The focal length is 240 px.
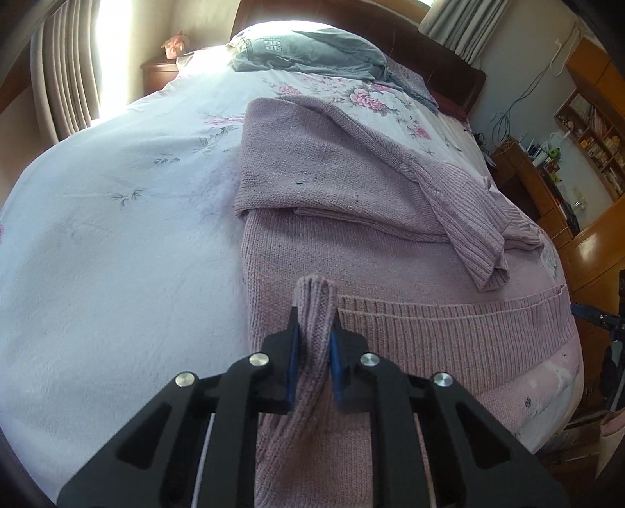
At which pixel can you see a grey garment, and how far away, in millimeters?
(305, 51), 745 millimeters

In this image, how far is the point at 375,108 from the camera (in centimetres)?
75.0

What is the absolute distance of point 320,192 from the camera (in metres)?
0.185

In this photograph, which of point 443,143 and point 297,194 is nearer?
point 297,194

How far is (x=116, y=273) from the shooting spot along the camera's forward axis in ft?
0.476

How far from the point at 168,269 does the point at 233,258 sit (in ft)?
0.175

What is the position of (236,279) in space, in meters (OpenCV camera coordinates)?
(-0.053, 0.016, 0.159)

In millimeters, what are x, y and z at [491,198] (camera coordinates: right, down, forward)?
(215, -70, 226)

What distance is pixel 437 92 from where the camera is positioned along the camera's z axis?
1.257 metres

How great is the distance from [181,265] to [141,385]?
94 millimetres

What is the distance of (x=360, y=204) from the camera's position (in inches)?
7.54

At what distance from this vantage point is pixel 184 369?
0.119m

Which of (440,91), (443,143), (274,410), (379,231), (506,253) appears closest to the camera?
(274,410)

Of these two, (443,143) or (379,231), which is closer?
(379,231)

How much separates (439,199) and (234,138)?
0.252 m

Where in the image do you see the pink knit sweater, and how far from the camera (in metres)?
(352, 188), 0.202 metres

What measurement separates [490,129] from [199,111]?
2345 millimetres

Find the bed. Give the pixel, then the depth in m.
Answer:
(117, 235), 0.164 m

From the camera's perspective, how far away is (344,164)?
0.213 metres

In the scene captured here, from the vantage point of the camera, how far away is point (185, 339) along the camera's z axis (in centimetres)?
13.0
